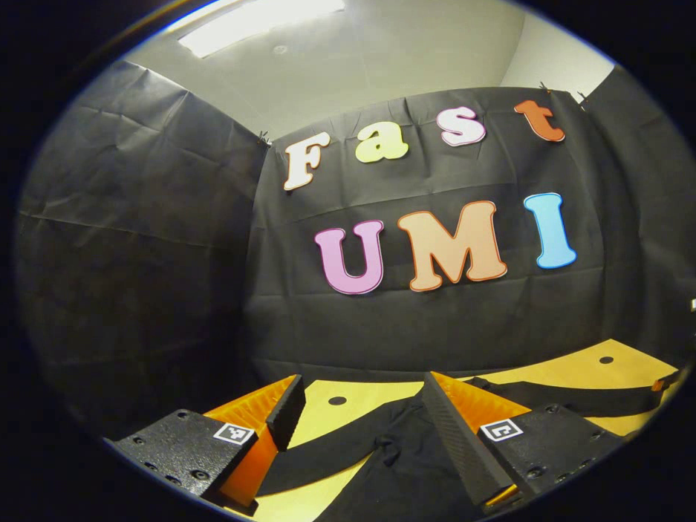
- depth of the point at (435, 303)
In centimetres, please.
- 75.1 centimetres.
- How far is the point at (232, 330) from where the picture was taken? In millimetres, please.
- 877 millimetres.
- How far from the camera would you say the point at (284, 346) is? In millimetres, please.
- 970 millimetres.
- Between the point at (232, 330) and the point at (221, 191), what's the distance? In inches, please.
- 26.8 inches.
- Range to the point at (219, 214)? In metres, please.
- 0.874 metres.
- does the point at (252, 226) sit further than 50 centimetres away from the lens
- Yes.
